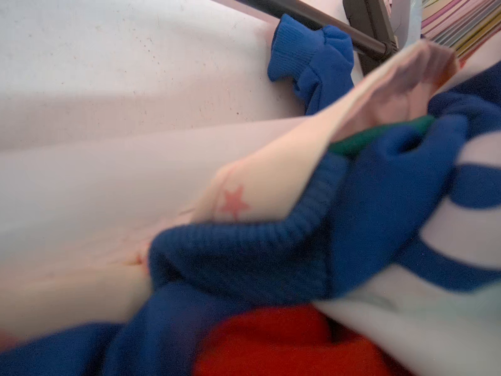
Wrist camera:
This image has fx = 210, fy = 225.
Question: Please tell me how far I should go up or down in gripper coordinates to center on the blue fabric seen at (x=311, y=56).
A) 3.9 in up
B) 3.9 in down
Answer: A)

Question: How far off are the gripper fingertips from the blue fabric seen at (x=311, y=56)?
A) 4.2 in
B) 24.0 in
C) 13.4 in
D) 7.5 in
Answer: D)

